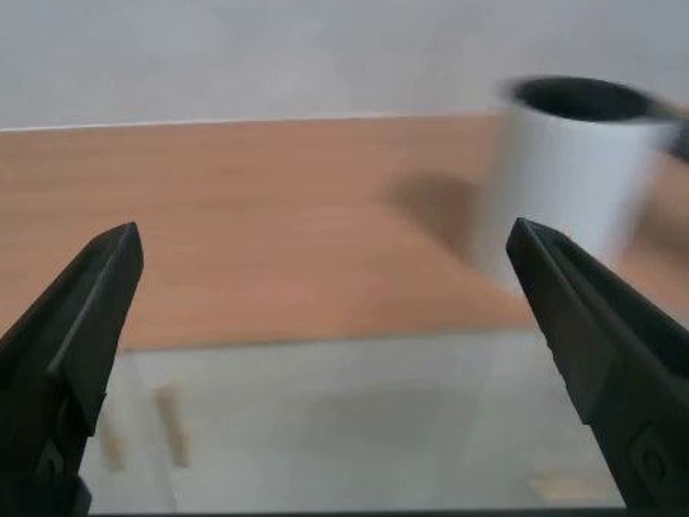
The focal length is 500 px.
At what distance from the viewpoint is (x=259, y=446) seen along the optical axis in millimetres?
651

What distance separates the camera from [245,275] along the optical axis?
56.2 centimetres

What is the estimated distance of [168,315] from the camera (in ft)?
1.646

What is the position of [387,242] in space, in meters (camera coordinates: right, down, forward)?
(0.052, -0.020, 0.629)

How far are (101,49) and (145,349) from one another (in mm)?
655

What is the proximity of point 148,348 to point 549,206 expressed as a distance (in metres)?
0.414

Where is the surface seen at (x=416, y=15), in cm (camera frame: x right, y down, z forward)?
(12.9, -44.5, 91.7)

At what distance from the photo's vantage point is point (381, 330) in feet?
1.666

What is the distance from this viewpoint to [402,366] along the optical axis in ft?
1.885

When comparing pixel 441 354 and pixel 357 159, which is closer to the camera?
pixel 441 354

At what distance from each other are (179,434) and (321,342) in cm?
25.1

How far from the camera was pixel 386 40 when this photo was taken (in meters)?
0.934

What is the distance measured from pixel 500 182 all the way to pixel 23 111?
0.900m

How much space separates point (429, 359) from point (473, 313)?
0.080 meters

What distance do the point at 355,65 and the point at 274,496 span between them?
780 mm

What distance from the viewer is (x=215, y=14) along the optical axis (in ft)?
2.803

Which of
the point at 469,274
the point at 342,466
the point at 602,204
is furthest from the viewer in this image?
the point at 342,466

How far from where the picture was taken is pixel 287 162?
0.813 meters

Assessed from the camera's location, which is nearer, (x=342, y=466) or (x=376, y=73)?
(x=342, y=466)

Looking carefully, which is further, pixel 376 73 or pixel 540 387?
pixel 376 73

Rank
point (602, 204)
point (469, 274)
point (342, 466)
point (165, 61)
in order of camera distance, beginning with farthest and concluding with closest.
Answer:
point (165, 61) > point (342, 466) > point (469, 274) > point (602, 204)

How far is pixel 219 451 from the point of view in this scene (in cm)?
64.3

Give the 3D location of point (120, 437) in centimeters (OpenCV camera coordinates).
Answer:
(-28.3, 22.7, 59.1)
